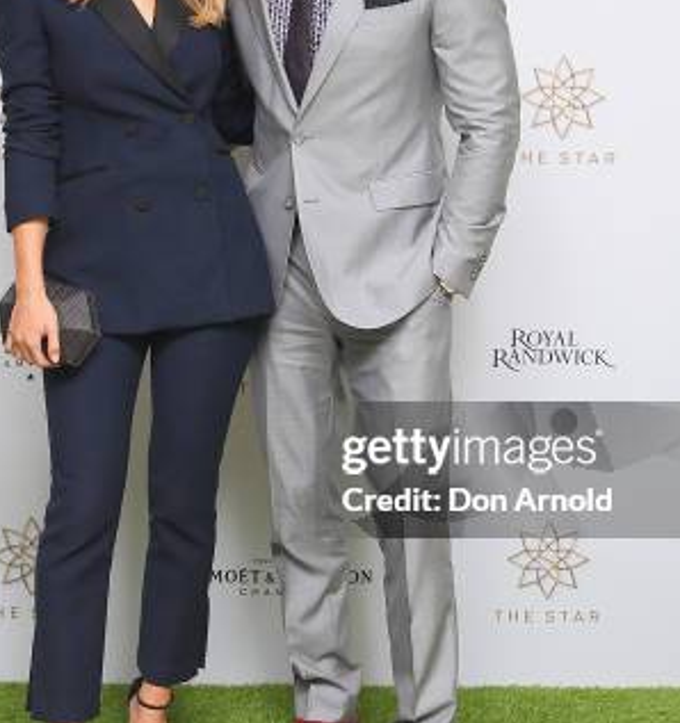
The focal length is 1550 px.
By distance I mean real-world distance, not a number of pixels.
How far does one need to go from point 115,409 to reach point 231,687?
2.96 ft

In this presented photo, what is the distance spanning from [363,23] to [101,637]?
3.51ft

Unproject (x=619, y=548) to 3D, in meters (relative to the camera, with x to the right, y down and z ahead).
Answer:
(0.56, 0.37, 3.20)

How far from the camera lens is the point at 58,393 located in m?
2.48

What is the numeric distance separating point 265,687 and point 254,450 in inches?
18.8

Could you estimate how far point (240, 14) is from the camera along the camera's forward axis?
2.54 meters

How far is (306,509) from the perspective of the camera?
2.69 metres

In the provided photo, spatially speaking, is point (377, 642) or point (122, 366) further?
point (377, 642)

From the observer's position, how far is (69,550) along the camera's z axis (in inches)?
98.0

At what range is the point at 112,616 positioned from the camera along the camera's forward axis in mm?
3169

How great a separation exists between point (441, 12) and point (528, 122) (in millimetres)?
627

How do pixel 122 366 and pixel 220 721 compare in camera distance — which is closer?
pixel 122 366

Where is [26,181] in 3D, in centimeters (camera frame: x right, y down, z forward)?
(-49, -28, 240)

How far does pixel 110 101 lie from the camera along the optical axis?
2.41 m

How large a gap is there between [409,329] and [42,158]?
0.65 metres

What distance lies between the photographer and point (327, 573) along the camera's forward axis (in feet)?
8.99

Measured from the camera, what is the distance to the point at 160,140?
8.04ft

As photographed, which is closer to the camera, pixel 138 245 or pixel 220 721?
pixel 138 245

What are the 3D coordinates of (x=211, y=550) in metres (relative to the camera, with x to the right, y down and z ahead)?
(-0.22, 0.32, 2.66)

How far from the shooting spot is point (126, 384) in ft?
8.18

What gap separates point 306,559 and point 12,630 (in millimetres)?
776
